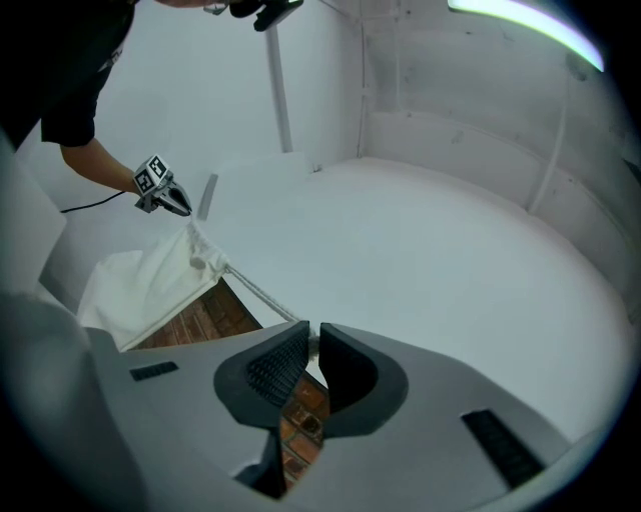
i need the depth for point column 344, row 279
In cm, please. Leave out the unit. 38.5
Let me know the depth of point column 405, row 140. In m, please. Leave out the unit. 1.119
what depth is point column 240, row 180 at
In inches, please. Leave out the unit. 25.2
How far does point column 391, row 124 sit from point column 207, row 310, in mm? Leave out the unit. 1914
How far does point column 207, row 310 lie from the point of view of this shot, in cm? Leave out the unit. 48.2
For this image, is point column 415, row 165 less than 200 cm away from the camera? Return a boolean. true
